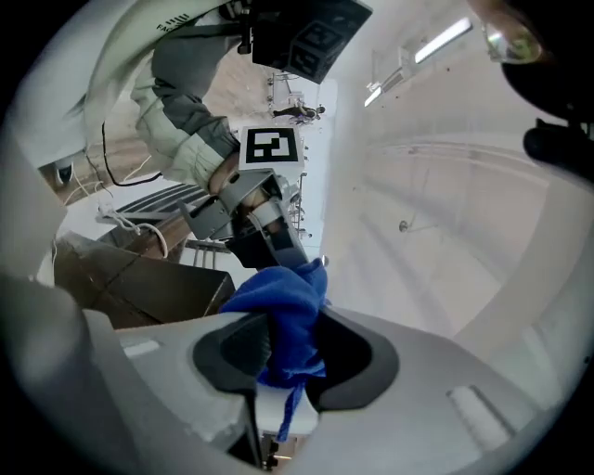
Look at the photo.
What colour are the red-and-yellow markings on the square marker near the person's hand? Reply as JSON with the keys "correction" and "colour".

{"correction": "The marker's markings are not red and yellow.", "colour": "black and white"}

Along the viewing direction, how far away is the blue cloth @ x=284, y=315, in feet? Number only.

0.3

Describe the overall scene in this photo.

A wide, round fisheye view shows a gripper with dark jaws in an indoor room with pale surfaces and bright ceiling lights. Someone in a grey and off-white sleeve is reaching in with a metallic device at the hand, next to a black-and-white square marker. A dark box and some white cables are on the left.

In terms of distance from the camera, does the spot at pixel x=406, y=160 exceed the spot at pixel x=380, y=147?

No.

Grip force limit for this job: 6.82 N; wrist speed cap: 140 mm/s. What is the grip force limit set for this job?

The grip force limit is 6.82 N.

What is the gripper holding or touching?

A piece of blue fabric.

